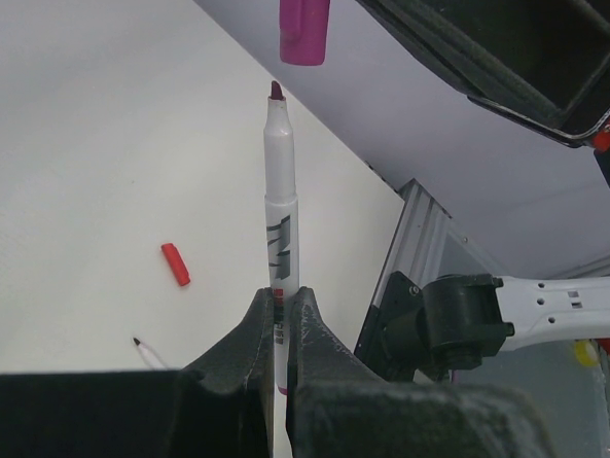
Is the camera more than 23 cm away from pixel 334,7?
Answer:
Yes.
what depth is pixel 394,25 at
No need to be exact.
Answer:
10 cm.
What's the as-the-crow-flies distance from pixel 11,287 to pixel 394,25? No need to be exact.
Answer:
33 cm.
how far away is pixel 11,287 from the camera in this shot
No need to be exact.
Answer:
30 cm.
